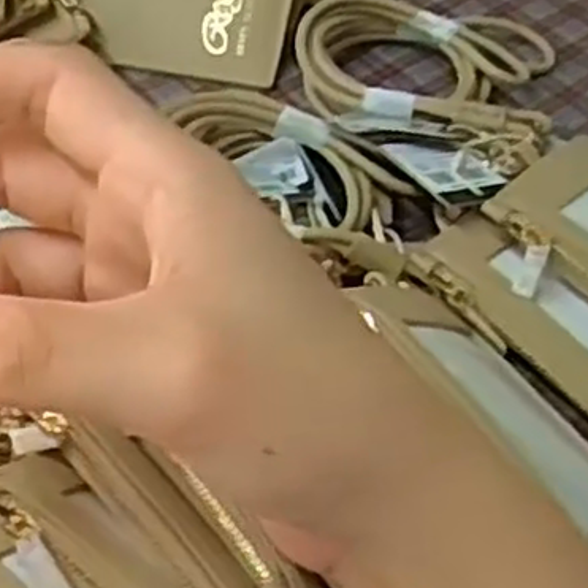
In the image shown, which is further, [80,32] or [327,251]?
[80,32]

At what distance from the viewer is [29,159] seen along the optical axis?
0.25 meters

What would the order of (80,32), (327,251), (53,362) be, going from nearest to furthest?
(53,362) < (327,251) < (80,32)

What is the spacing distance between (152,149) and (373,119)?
8.81 inches

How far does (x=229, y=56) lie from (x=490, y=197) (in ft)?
0.51

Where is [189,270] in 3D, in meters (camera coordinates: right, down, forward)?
(-0.021, -0.005, 0.214)

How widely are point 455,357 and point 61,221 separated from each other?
16.9cm

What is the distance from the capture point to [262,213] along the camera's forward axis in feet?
0.75

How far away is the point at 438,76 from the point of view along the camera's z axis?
47.9cm

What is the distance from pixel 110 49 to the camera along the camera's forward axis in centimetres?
49.1

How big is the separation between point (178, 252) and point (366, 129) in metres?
0.23

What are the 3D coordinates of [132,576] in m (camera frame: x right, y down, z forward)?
(-0.040, 0.070, 0.272)

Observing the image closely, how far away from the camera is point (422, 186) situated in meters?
0.39

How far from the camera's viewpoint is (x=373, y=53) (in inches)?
19.35

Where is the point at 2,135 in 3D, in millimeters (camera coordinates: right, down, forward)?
(-68, -37, 250)

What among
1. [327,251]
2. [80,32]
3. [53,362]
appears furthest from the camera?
[80,32]

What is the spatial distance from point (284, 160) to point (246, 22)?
0.09m

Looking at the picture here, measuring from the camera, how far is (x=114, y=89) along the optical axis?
0.23m

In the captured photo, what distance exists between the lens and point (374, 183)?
0.41m

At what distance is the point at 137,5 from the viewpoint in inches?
19.35

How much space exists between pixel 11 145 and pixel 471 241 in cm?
18.7

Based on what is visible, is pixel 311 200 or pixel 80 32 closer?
pixel 311 200

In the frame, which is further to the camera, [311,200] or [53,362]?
[311,200]
